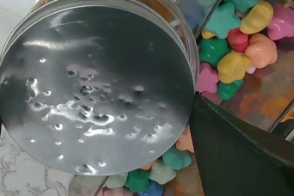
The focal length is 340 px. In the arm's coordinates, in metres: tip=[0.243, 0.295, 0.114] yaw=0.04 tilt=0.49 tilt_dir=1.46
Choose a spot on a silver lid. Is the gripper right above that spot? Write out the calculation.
Silver lid: pixel (94, 83)
Going straight down, the gripper lands at: (96, 107)
Offset right in the image ~ -0.002 m
Offset up in the image ~ 0.018 m
Image right, in the arm's axes = (cos(yaw), sin(yaw)) = (cos(0.04), sin(0.04)) = (0.999, 0.040)
Image up, in the arm's axes = (-sin(yaw), cos(yaw)) = (-0.040, 0.999)
Move = offset right * image right + offset up * image up = -0.002 * (0.999, 0.040) + 0.018 * (-0.040, 0.999) = (-0.003, 0.018) m
Goal = tip + move = (0.243, 0.295) + (-0.003, 0.018) = (0.240, 0.313) m
Distance to move = sqrt((-0.003)**2 + 0.018**2) = 0.018 m
Lined up (within 0.02 m)? 0.018 < 0.02, so yes
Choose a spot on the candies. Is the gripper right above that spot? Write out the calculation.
Candies: pixel (237, 37)
Going straight down, the gripper lands at: (96, 107)
Offset right in the image ~ 0.101 m
Offset up in the image ~ 0.004 m
Image right, in the arm's axes = (cos(yaw), sin(yaw)) = (cos(0.04), sin(0.04)) = (0.999, 0.040)
Image up, in the arm's axes = (-sin(yaw), cos(yaw)) = (-0.040, 0.999)
Move = offset right * image right + offset up * image up = 0.101 * (0.999, 0.040) + 0.004 * (-0.040, 0.999) = (0.101, 0.008) m
Goal = tip + move = (0.243, 0.295) + (0.101, 0.008) = (0.344, 0.303) m
Distance to move = sqrt(0.101**2 + 0.008**2) = 0.101 m
Lined up (within 0.02 m)? 0.101 >= 0.02, so no
